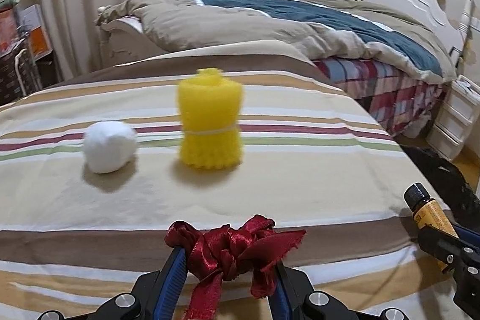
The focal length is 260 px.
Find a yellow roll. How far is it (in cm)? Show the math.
Location: (209, 100)
Edge pixels: (180, 118), (237, 118)
Size in pixels = 237 − 180 = 57 px
Actual size ≈ 4.2 cm
Depth = focal length × actual size / size in pixels = 260 × 4.2 / 57 = 19.2 cm
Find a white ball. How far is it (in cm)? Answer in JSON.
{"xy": [110, 144], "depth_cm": 17.5}
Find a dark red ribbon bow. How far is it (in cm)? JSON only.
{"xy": [221, 254], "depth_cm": 11.3}
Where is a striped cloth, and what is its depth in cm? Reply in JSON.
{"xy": [0, 230], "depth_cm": 15.1}
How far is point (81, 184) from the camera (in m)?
0.19
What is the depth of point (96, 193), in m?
0.18
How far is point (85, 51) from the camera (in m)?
1.49
